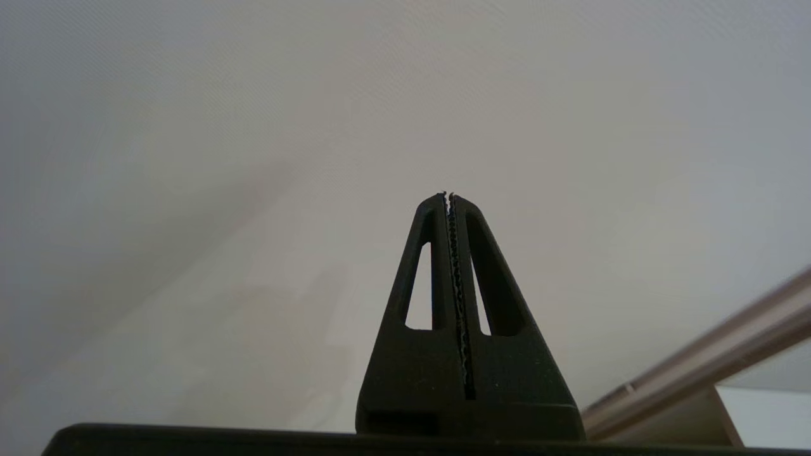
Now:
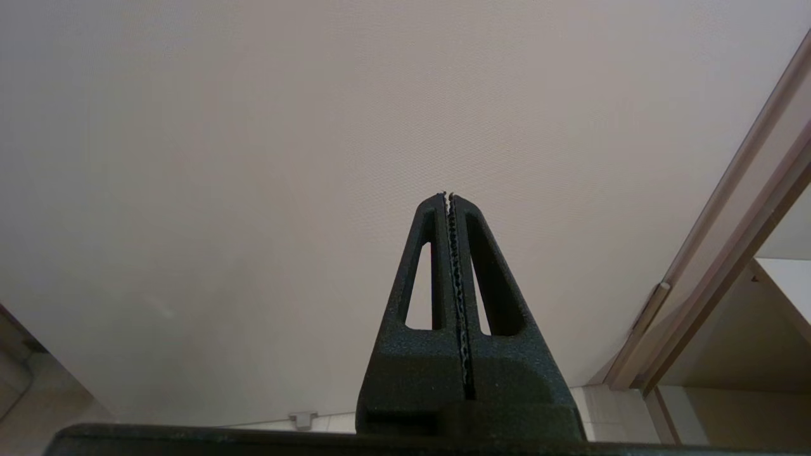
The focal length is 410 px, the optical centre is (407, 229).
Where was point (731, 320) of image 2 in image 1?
[673, 410]
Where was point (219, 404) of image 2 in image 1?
out of view
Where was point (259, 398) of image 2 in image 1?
out of view
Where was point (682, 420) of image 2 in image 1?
out of view
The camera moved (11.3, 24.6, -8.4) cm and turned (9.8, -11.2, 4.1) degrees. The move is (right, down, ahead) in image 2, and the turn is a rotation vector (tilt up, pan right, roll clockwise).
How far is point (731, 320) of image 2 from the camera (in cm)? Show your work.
Same point in image 1: (673, 410)
Lens distortion: small
Without the rotation = (673, 410) rotated by (-9.8, 11.2, -4.1) degrees = (865, 517)
Parallax in y = 517 - 320 = 197 px
Pixels from centre = 517 - 229 = 288 px
Depth = (focal length * move down - pixels from centre * move ahead) / parallax = (410 * 24.6 - 288 * (-8.4)) / 197 = (10086 - (-2419.2)) / 197 = 12505.2 / 197 = 63.5 cm
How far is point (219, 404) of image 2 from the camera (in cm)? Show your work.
Same point in image 1: out of view, so can't triangulate
Depth ≈ 73.9 cm
